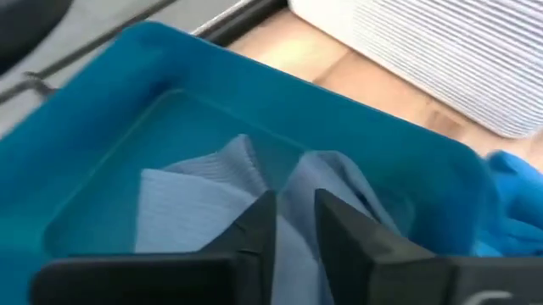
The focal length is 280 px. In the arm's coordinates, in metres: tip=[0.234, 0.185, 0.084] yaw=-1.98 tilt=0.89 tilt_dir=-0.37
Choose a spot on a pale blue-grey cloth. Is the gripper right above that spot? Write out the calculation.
Pale blue-grey cloth: at (196, 213)
Going straight down, the gripper lands at: (295, 244)
Offset right in the picture ≈ -0.066 m
Offset up in the picture ≈ 0.022 m
Picture right, in the arm's axes = (cos(yaw), sin(yaw)) = (cos(-1.98), sin(-1.98)) = (-0.398, -0.917)
Picture up, in the arm's axes = (-sin(yaw), cos(yaw)) = (0.917, -0.398)
Move = offset right × picture right + offset up × picture up = -0.066 × (-0.398, -0.917) + 0.022 × (0.917, -0.398) = (0.046, 0.052) m
Target = tip + move = (0.234, 0.185) + (0.046, 0.052) = (0.280, 0.237) m
Distance to move = √(0.046² + 0.052²) = 0.069 m
Lined up (within 0.02 m)? 0.069 ≥ 0.02, so no
